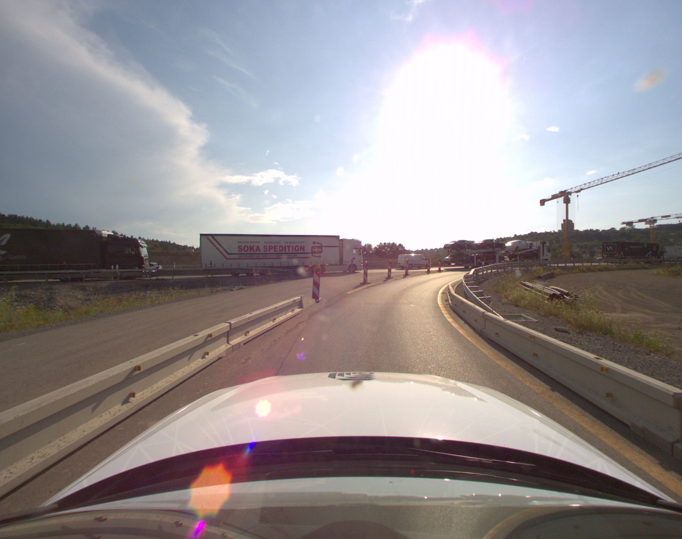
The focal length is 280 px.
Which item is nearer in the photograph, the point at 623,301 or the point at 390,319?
the point at 390,319

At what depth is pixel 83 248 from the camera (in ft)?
75.7

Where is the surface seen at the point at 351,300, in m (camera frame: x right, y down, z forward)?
(0.43, 1.27, 11.73)

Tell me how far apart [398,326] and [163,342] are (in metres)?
5.02

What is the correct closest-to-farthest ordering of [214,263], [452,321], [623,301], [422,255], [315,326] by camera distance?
1. [315,326]
2. [452,321]
3. [623,301]
4. [214,263]
5. [422,255]

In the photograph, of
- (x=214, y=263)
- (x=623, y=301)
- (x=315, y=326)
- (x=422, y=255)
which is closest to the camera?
(x=315, y=326)

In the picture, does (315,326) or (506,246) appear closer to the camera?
(315,326)

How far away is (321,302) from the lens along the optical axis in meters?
11.0

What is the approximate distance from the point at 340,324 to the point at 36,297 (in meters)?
20.5

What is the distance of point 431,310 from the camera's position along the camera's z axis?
9.56 m

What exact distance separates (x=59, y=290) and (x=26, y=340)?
1680 centimetres

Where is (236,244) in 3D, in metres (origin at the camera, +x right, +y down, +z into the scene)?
(-9.90, -2.34, 27.09)

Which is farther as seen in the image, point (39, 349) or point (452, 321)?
point (452, 321)

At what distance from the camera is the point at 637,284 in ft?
67.1

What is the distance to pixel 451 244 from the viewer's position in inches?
1453

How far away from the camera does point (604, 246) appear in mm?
52121

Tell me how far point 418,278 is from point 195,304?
58.0 feet

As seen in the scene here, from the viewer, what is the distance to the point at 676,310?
12.2 metres

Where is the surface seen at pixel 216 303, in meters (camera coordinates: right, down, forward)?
(-4.51, 1.22, 10.40)

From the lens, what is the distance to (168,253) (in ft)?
155

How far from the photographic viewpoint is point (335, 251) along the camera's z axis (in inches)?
1207

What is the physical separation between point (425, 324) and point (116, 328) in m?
7.34

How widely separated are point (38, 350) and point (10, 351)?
0.43 m
